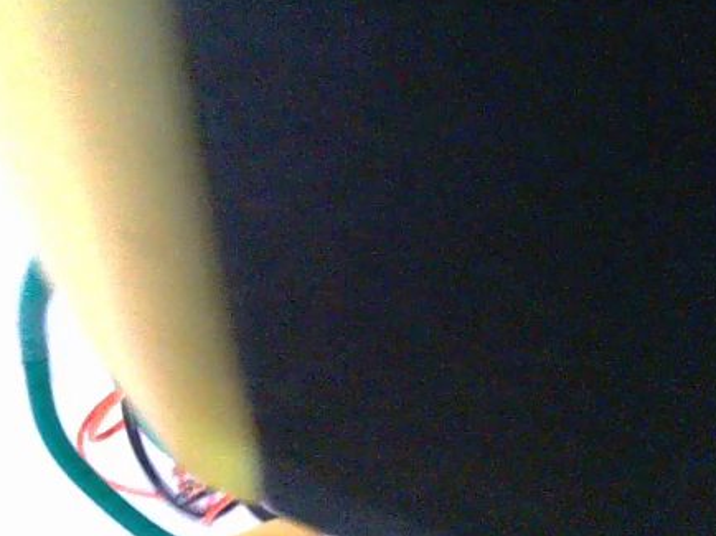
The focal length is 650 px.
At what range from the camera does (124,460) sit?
7.59 inches

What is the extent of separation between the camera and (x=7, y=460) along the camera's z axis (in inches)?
7.29

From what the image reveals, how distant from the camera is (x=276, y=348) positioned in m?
0.030

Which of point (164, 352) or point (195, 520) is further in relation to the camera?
point (195, 520)

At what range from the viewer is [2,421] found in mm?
188

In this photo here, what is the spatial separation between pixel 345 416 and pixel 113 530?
0.185 metres

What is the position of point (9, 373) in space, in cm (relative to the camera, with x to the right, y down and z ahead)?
(-10.6, 3.2, 19.3)

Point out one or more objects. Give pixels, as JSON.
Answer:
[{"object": "green strand", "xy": [53, 432]}]

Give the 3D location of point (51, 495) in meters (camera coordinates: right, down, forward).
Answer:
(-0.090, 0.067, 0.185)

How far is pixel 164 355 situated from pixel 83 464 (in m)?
0.181

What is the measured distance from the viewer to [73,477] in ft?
0.613

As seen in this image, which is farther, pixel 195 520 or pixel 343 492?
pixel 195 520

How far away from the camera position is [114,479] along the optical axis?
190 millimetres

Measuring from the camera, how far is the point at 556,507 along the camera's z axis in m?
0.030

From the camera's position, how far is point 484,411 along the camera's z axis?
1.12 inches

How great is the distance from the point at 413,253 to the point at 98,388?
194 mm
